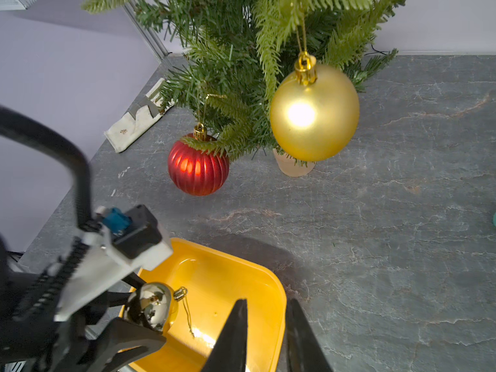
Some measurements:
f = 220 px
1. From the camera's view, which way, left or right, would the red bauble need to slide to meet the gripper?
Right
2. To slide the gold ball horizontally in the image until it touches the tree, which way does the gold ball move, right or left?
Left
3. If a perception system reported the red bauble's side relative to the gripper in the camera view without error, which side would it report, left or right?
Left
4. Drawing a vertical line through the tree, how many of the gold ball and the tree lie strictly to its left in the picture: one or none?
None
